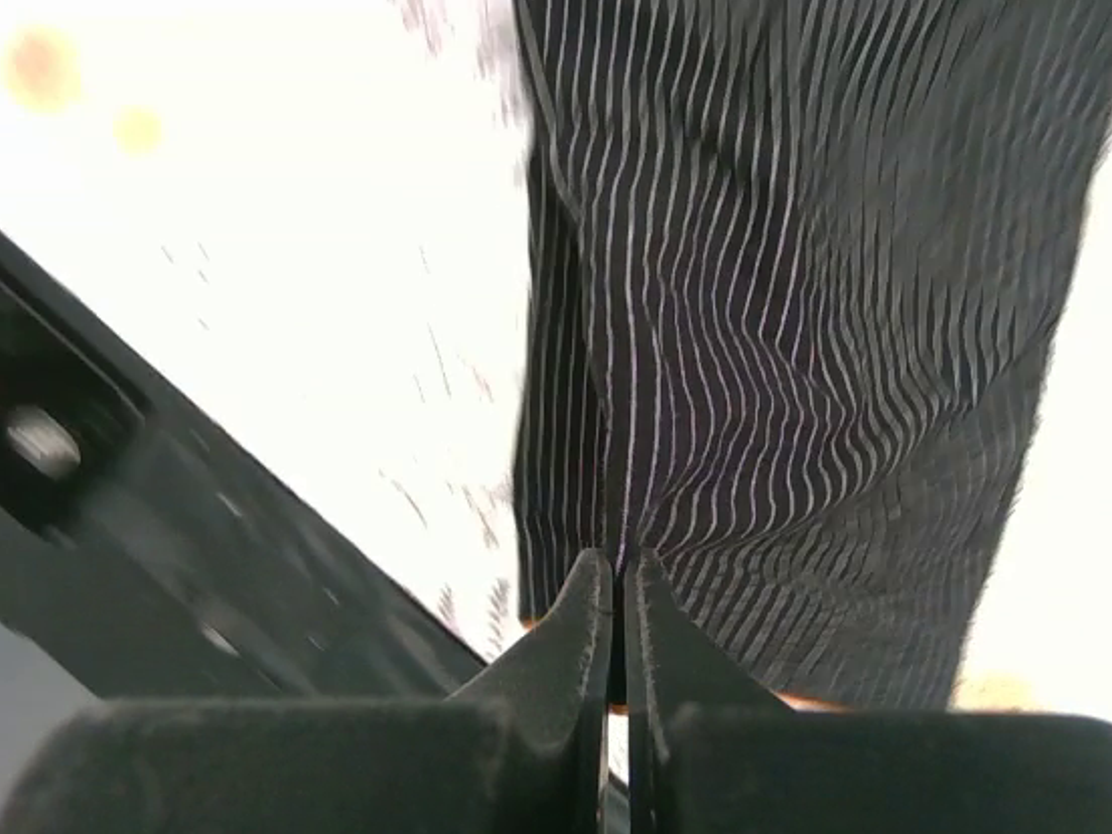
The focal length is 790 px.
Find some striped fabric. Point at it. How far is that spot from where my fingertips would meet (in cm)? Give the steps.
Where the fingertips would meet: at (621, 570), depth ≈ 14.9 cm
Striped fabric: at (810, 186), depth ≈ 24.7 cm
Ahead = object depth - fingertip depth = 24.7 - 14.9 = 9.8 cm
Right of the fingertips ≈ 5.8 cm
Down from the fingertips ≈ -10.7 cm
Total distance = √(ahead² + right² + down²) = √(9.8² + 5.8² + (-10.7)²) = 15.6 cm
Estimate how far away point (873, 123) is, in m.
0.240
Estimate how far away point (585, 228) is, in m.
0.256
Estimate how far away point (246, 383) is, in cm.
28.4
